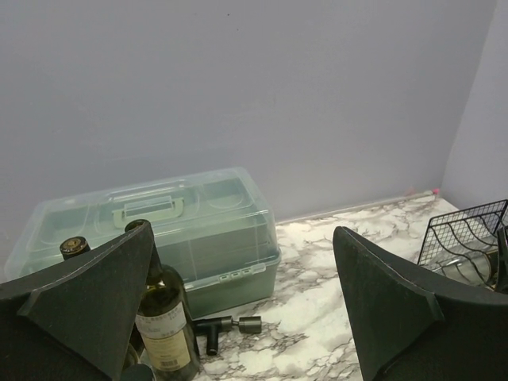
Q: How much more forward travel do the fingers need to be level with the wine bottle near column 164, row 325 in cm?
A: About 4.6 cm, forward only.
Q: Would a move to the left bring the gripper in line with the wine bottle near column 164, row 325?
A: yes
